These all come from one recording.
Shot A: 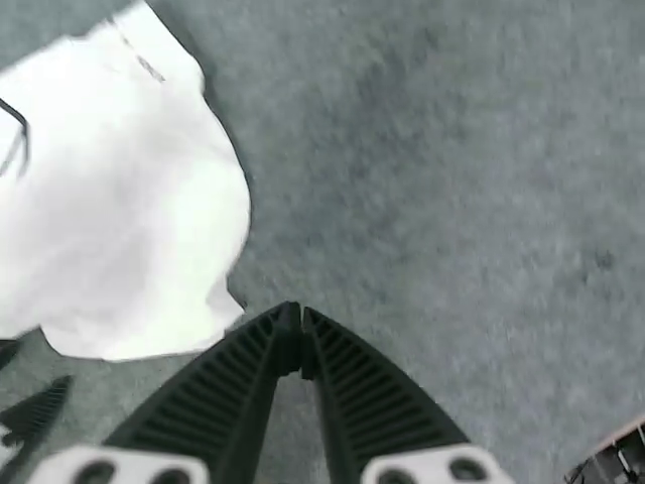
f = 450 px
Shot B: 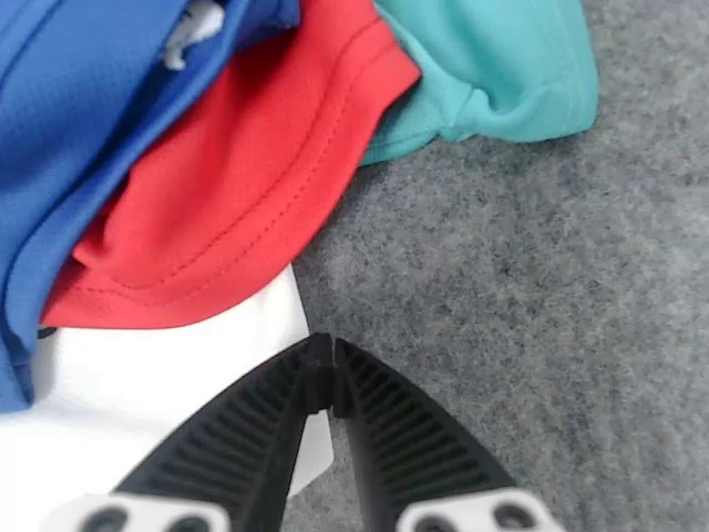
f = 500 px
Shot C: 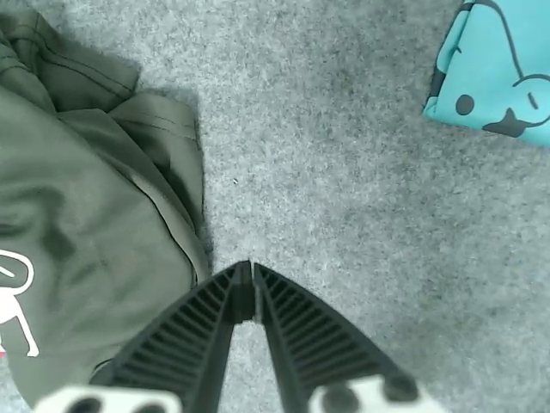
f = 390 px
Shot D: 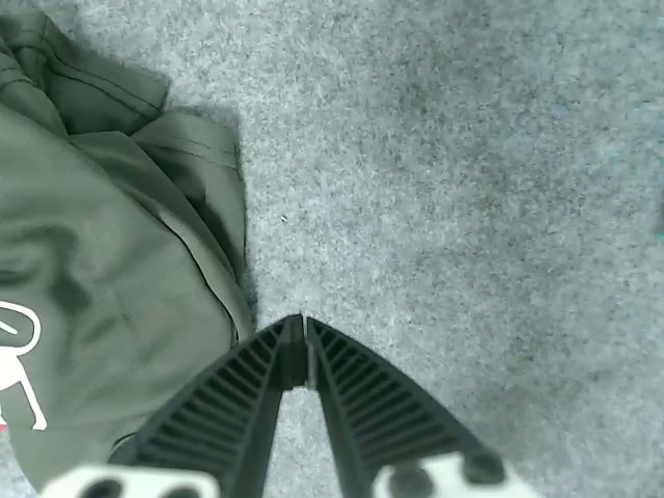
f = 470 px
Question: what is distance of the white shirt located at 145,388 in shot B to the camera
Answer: The camera is separated from the white shirt located at 145,388 in shot B by 138 millimetres.

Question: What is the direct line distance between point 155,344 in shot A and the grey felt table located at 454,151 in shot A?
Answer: A string stretched from point 155,344 in shot A to the grey felt table located at 454,151 in shot A would measure 227 millimetres.

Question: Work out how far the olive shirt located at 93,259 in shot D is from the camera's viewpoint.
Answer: The olive shirt located at 93,259 in shot D is at a depth of 202 millimetres.

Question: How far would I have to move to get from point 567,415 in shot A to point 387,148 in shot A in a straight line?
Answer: The direct distance between point 567,415 in shot A and point 387,148 in shot A works out to 208 millimetres.

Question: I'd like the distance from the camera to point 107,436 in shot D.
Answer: The camera sees point 107,436 in shot D at a depth of 226 millimetres.

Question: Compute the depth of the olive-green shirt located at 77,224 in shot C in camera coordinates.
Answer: The olive-green shirt located at 77,224 in shot C appears at a camera distance of 204 millimetres.

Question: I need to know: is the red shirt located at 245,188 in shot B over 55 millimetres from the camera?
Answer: yes

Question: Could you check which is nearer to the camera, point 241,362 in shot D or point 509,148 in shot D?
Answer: Comparing point 241,362 in shot D with point 509,148 in shot D, the nearer to the camera is point 241,362 in shot D.

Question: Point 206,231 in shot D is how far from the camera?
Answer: Measured from the camera, point 206,231 in shot D is 230 millimetres away.

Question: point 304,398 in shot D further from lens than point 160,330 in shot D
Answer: yes

